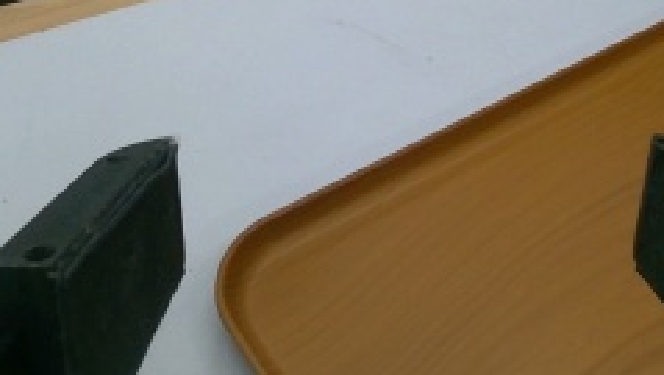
Of the two, the point at (123, 359) and the point at (279, 256), which is closest to the camera? the point at (123, 359)
What is the Euclidean distance between the point at (123, 359) and the point at (279, 256)? about 14.3 cm
Depth estimate for the point at (490, 223), please. about 23.5 cm
How far into the scene is the point at (245, 12), counting from the camera? about 36.7 cm
Need depth of the point at (137, 331) from the camera. about 8.6 cm
How far does the point at (582, 306) lie from the point of view of this shot? about 20.7 cm
Depth of the point at (359, 251) from the viewer? about 22.7 cm
